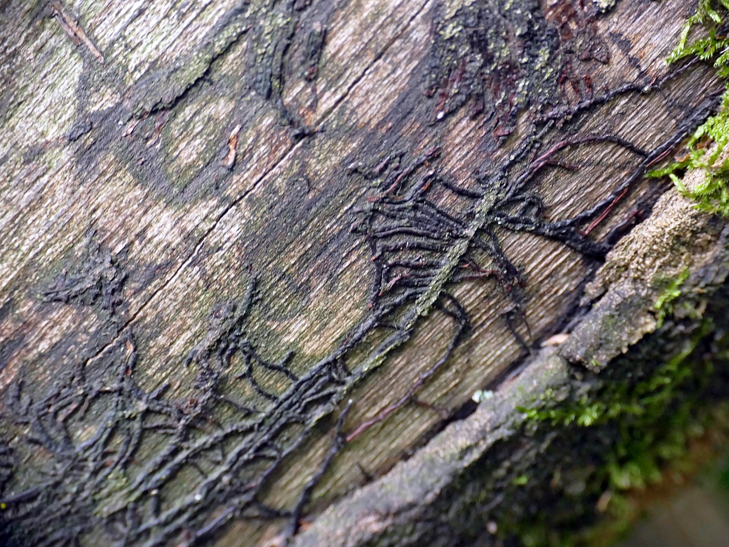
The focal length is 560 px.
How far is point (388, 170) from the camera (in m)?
0.218
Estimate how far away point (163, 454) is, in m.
0.231
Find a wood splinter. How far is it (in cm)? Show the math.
Location: (232, 148)
Endpoints: (227, 167), (238, 124)
Apparent size = √((238 − 227)² + (167 − 124)²) = 44 px
Actual size ≈ 1.7 cm
Distance = focal length × actual size ÷ apparent size = 560 × 1.7 ÷ 44 = 21.6 cm
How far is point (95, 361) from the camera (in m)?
0.221
